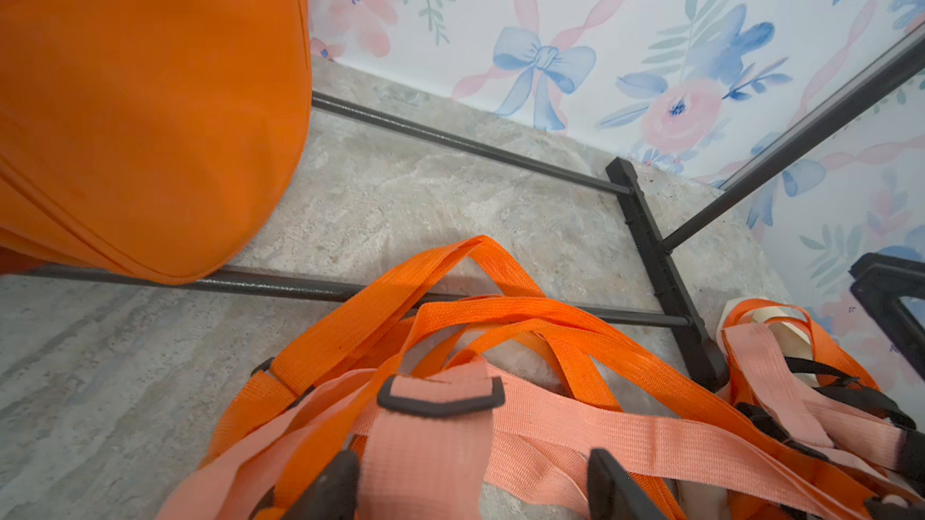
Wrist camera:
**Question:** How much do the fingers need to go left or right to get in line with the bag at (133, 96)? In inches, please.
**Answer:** Left 7 inches

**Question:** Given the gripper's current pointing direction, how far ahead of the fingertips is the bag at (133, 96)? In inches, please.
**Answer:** 5 inches

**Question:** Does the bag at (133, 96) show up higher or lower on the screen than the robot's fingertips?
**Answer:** Higher

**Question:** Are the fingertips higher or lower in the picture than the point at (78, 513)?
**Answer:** Higher

